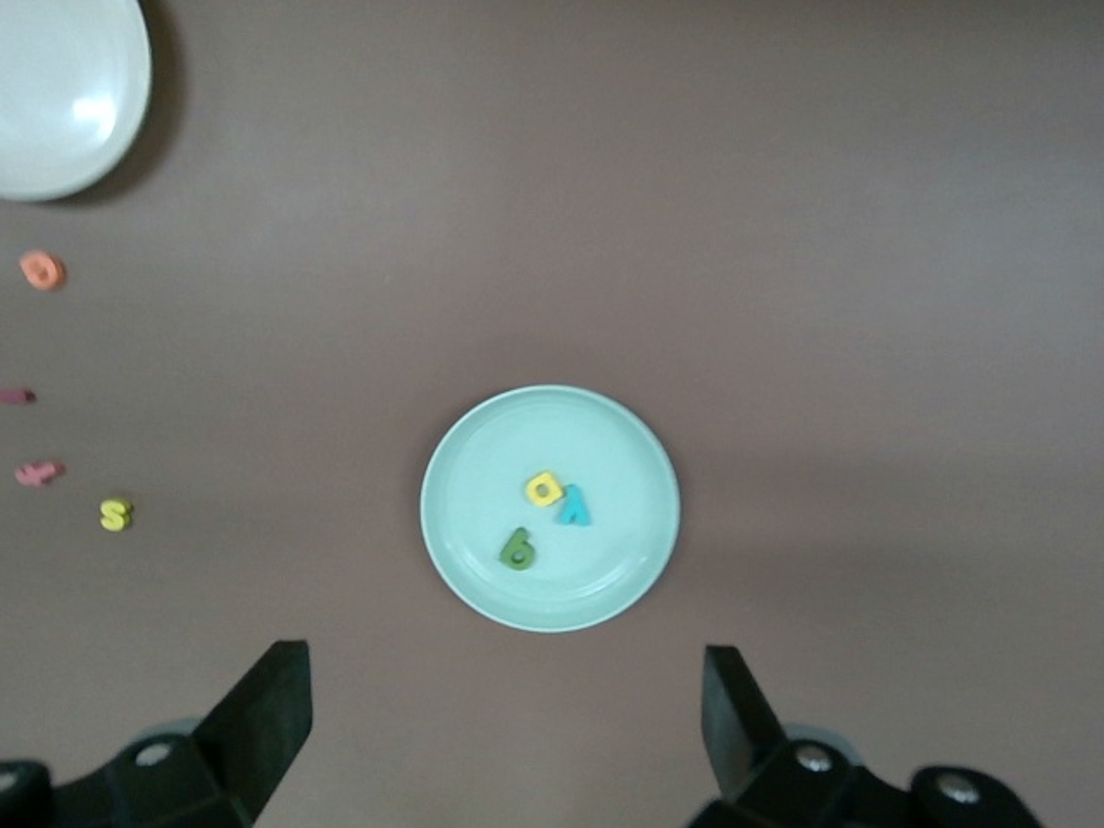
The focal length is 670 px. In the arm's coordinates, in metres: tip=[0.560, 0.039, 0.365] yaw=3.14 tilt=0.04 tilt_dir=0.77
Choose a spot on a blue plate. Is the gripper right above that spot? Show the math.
Blue plate: at (592, 570)
Going straight down, the gripper lands at: (552, 425)
Offset right in the picture: about 0.030 m
Offset up in the picture: about -0.120 m
Picture right, in the arm's axes = (cos(yaw), sin(yaw)) = (cos(3.14), sin(3.14)) = (-1.000, 0.002)
Picture up, in the arm's axes = (-sin(yaw), cos(yaw)) = (-0.002, -1.000)
Move = offset right * picture right + offset up * picture up = 0.030 * (-1.000, 0.002) + (-0.120) * (-0.002, -1.000) = (-0.030, 0.120) m
New position = tip + move = (0.560, 0.039) + (-0.030, 0.120) = (0.530, 0.159) m
Distance to move = sqrt((-0.030)^2 + 0.120^2) = 0.124 m
Lined up (within 0.02 m)? 0.124 >= 0.02, so no
